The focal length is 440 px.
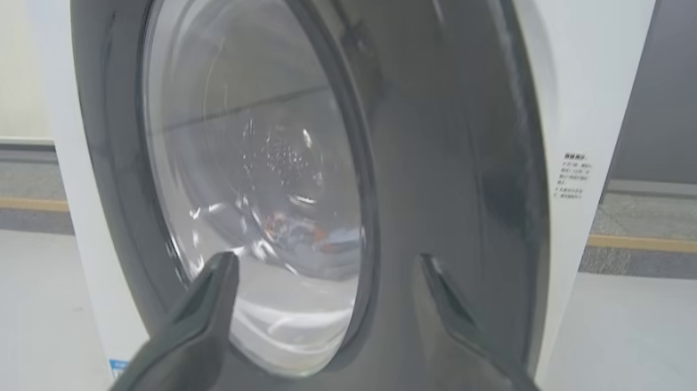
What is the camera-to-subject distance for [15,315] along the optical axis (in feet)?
3.158

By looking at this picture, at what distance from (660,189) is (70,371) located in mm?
1653

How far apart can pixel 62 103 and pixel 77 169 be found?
79 millimetres

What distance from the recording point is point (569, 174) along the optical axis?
447mm

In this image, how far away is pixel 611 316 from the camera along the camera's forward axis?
3.364 ft

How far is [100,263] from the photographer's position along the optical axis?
54.5cm

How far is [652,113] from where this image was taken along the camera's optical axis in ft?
4.278

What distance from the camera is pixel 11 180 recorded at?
1386 mm

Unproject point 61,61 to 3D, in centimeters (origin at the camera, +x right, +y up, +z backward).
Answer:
(-29.1, 13.6, -43.9)

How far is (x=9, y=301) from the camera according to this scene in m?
1.008

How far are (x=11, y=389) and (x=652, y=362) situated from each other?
125.6 cm

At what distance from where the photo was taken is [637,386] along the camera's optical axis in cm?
82.1

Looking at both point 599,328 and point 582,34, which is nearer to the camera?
point 582,34

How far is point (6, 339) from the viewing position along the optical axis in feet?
2.889

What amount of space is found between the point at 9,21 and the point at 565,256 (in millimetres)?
1608

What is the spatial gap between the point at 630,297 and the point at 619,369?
0.316 meters

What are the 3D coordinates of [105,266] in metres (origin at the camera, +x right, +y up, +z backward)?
(-0.308, -0.090, -0.543)

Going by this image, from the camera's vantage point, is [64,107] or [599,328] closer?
[64,107]

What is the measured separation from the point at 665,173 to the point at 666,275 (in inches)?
13.50

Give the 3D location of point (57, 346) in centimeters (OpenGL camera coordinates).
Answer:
(-60.4, -31.3, -86.9)
